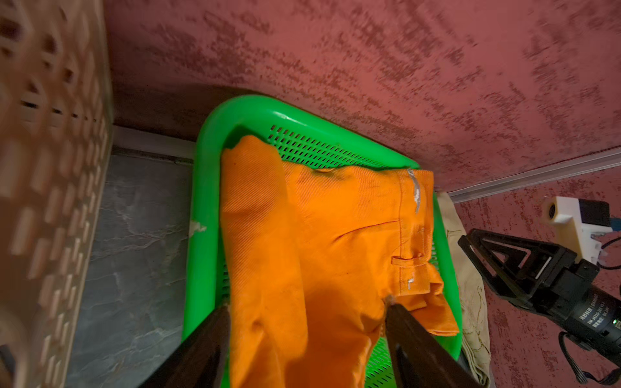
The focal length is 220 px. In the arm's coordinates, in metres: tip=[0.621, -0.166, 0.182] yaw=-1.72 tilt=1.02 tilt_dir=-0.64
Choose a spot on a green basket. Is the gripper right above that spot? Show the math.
Green basket: pixel (311, 142)
Going straight down, the gripper lands at: (251, 306)
Gap right in the image: about 0.066 m
Gap up in the image: about 0.154 m
Image right, in the arm's axes = (cos(yaw), sin(yaw)) = (cos(-1.72), sin(-1.72)) = (-0.149, -0.989)
Image up, in the arm's axes = (-sin(yaw), cos(yaw)) = (0.989, -0.149)
Move = gap right * image right + gap up * image up = 0.066 * (-0.149, -0.989) + 0.154 * (0.989, -0.149) = (0.142, -0.088) m
New position = tip + move = (0.621, -0.166) + (0.142, -0.088) = (0.763, -0.254) m
Distance to move = sqrt(0.142^2 + (-0.088)^2) = 0.167 m
Lined up (within 0.02 m)? 0.167 >= 0.02, so no
